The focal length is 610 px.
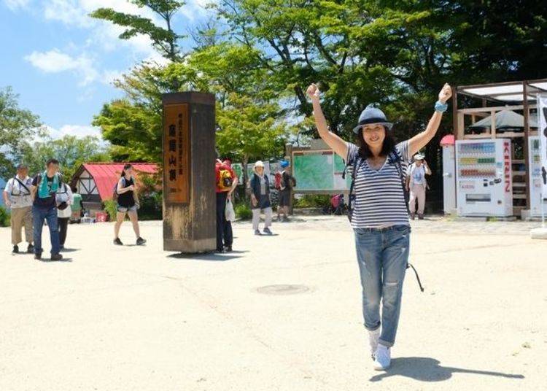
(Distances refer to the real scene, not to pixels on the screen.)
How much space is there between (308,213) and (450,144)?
652 cm

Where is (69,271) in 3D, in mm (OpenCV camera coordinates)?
(-3014, 1116, 9008)

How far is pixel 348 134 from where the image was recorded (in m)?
26.0

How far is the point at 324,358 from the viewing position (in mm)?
4410

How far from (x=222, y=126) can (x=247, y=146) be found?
1.55 metres

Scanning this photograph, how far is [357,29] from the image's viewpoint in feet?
74.5

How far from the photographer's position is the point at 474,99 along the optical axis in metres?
23.6

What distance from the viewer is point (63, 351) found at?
187 inches

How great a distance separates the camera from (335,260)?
9.34 metres

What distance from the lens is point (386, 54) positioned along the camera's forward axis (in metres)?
24.9

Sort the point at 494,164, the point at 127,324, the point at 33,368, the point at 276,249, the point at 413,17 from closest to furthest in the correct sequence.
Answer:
the point at 33,368 < the point at 127,324 < the point at 276,249 < the point at 494,164 < the point at 413,17

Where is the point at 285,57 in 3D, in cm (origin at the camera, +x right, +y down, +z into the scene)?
(55, -630, 2778)

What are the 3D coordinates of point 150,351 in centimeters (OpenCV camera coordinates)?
(-95, 120, 469)

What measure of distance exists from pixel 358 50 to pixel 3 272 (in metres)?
19.2

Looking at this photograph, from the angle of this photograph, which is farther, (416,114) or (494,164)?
(416,114)

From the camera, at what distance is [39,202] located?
33.5 ft

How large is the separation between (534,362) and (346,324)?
5.42 ft

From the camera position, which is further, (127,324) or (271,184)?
(271,184)

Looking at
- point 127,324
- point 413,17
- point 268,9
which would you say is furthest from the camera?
point 268,9

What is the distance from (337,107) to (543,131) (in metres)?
15.5

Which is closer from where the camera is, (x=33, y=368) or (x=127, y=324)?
(x=33, y=368)

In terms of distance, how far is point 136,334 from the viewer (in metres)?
5.21

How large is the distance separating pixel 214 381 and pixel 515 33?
2246cm
